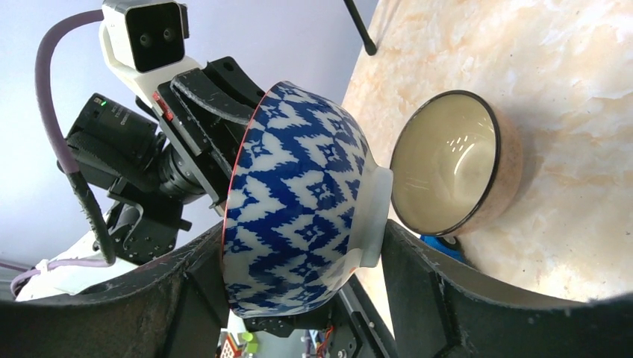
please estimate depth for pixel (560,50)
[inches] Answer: Approximately 10.5 inches
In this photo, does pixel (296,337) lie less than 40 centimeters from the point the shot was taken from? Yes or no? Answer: No
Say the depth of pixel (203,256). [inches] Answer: Approximately 3.8 inches
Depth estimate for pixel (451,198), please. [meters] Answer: Approximately 0.336 meters
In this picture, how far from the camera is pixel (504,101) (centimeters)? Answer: Approximately 30.6 centimeters
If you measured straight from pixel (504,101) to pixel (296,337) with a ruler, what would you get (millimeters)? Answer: Approximately 534 millimeters
